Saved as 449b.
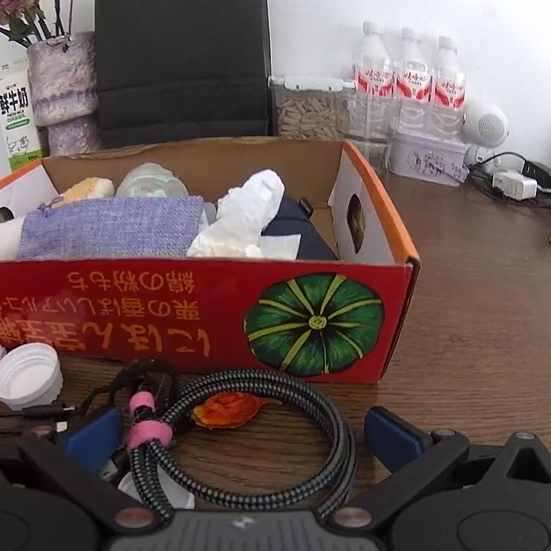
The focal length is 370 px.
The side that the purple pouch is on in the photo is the left.
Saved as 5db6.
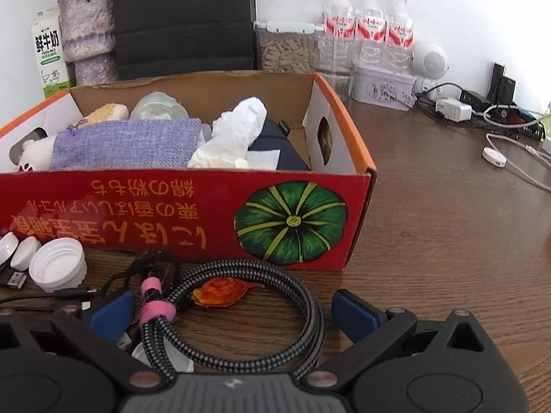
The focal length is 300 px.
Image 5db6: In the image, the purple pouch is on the left.
